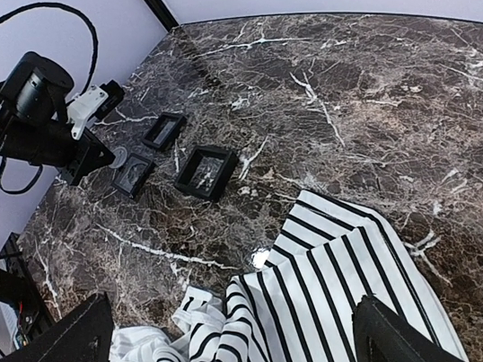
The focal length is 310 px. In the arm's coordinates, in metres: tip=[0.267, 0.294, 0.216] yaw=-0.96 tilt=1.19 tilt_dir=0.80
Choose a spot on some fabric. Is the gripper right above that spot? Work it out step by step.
Fabric: pixel (336, 253)
Where the gripper would land: (329, 347)
Error right in the picture ~ 0.019 m
Error up in the picture ~ 0.085 m
Picture right, in the arm's axes = (cos(yaw), sin(yaw)) = (cos(-0.96), sin(-0.96)) = (0.574, -0.819)
Picture up, in the arm's axes = (-sin(yaw), cos(yaw)) = (0.819, 0.574)
Move = error right * picture right + error up * picture up = 0.019 * (0.574, -0.819) + 0.085 * (0.819, 0.574) = (0.081, 0.033) m
New position = tip + move = (0.267, 0.294) + (0.081, 0.033) = (0.348, 0.327) m
Distance to move = sqrt(0.081**2 + 0.033**2) = 0.087 m
Lined up (within 0.02 m)? 0.087 >= 0.02, so no
